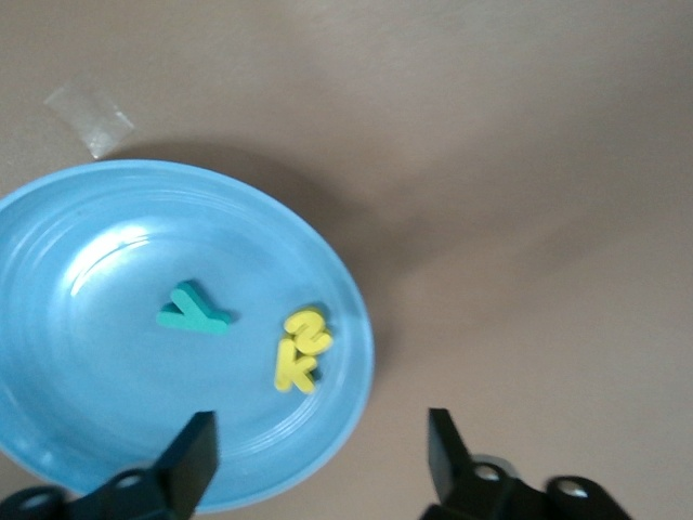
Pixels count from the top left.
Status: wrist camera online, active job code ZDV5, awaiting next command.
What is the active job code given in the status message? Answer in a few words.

ZDV5

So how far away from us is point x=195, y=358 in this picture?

Around 227 mm.

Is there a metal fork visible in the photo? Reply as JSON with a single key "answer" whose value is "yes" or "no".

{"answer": "no"}

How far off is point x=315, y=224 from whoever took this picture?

Around 210 mm.

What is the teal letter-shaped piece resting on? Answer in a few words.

A blue plate

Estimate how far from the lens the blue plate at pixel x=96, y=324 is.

Around 213 mm.

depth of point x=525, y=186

Around 212 mm.

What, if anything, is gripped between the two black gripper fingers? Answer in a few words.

Nothing

